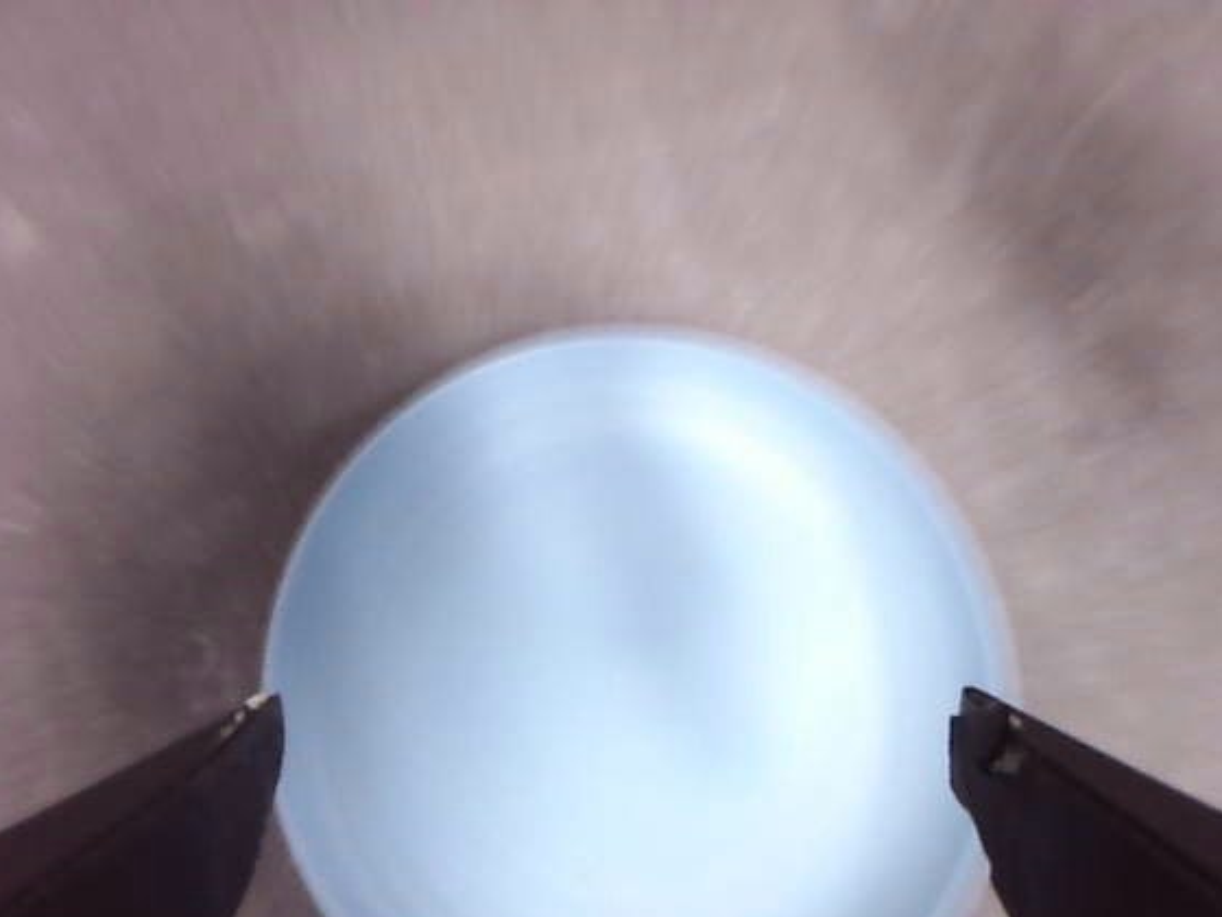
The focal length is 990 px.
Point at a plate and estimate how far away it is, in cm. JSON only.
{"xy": [636, 621], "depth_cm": 29.2}
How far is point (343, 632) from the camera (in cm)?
26.8
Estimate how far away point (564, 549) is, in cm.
29.5
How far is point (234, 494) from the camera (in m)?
0.291
